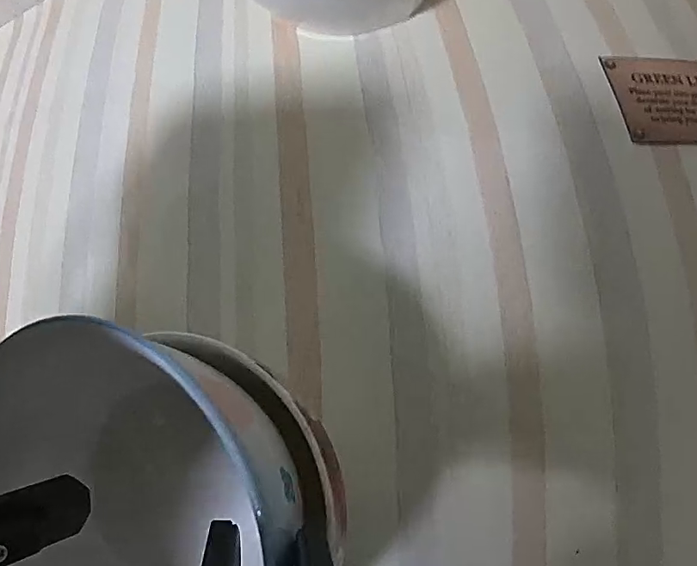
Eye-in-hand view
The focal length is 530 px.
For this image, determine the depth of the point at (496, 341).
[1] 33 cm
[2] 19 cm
2
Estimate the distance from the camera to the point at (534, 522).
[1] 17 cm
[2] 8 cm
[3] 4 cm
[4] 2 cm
1
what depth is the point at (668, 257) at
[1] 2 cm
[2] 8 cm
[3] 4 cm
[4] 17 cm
4
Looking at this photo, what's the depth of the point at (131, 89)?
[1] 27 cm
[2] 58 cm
1
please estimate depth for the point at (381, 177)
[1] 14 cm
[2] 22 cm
2
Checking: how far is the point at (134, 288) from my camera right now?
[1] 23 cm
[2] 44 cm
1
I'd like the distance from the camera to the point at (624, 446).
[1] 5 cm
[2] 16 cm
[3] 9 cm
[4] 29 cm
2
